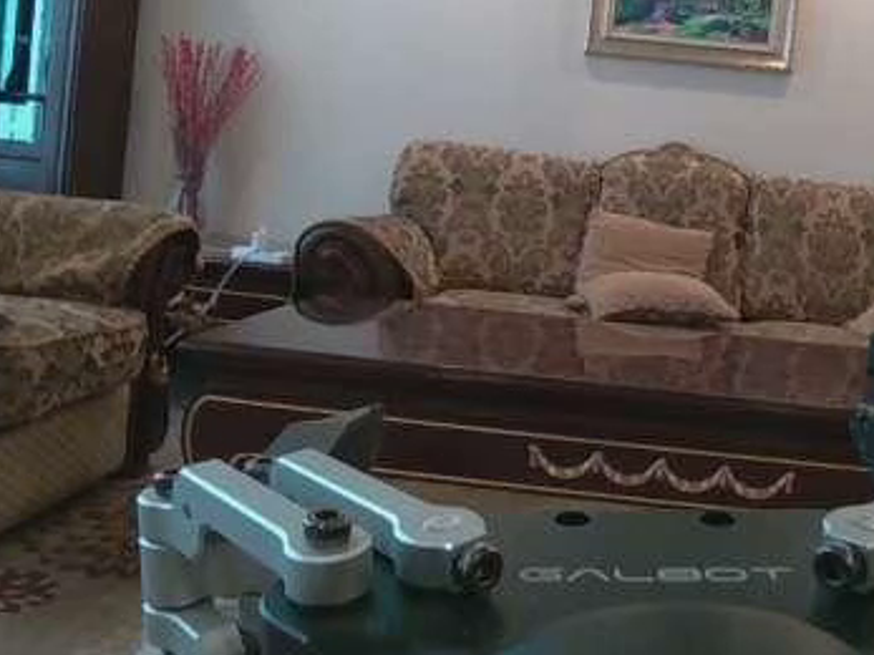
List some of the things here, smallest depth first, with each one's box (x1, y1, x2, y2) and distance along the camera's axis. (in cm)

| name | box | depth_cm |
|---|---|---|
| beige throw pillow | [579, 272, 738, 325] | 291.4 |
| wooden side table | [186, 237, 292, 322] | 306.2 |
| beige throw pillow | [577, 209, 713, 290] | 344.0 |
| red branch decoration | [161, 35, 262, 219] | 381.4 |

